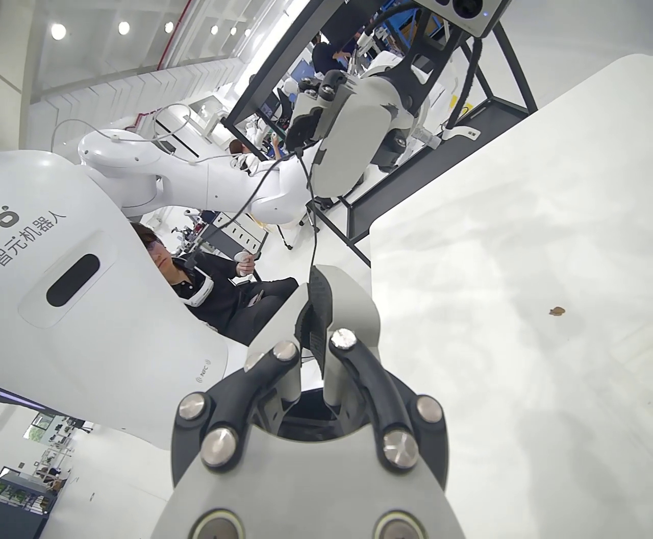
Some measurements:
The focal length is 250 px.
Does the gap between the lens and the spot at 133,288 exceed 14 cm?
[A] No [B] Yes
B
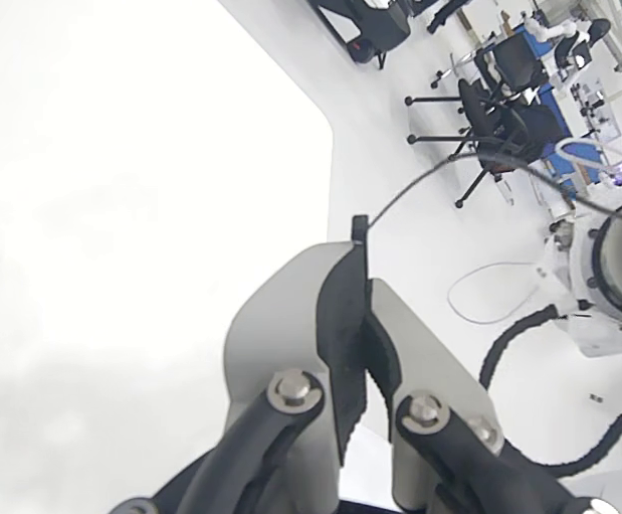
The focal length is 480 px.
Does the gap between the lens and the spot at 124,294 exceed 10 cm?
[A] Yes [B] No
A
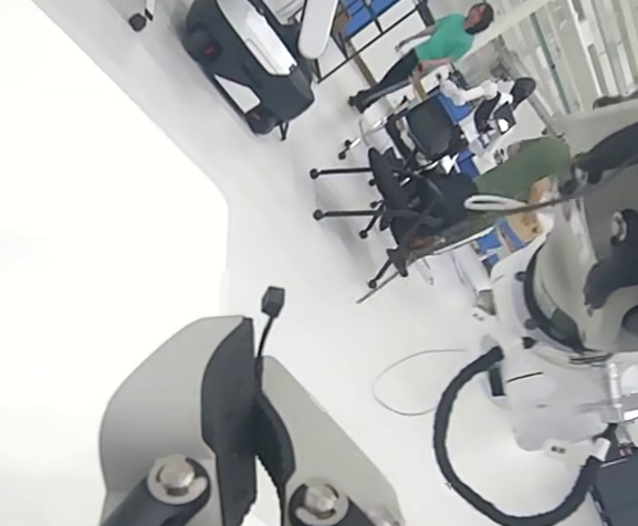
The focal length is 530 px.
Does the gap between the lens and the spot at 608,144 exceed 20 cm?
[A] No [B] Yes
A
